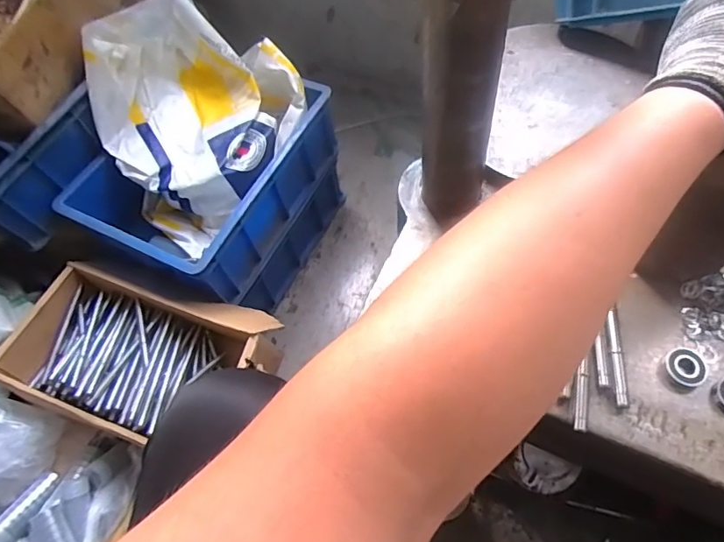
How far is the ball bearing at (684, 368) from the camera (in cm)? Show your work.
Edges: (663, 368), (706, 368)
Actual size ≈ 3.8 cm
Apparent size = 706 - 663 = 43 px
Focal length ≈ 510 px
Depth = focal length * actual size / apparent size = 510 * 3.8 / 43 = 45.1 cm
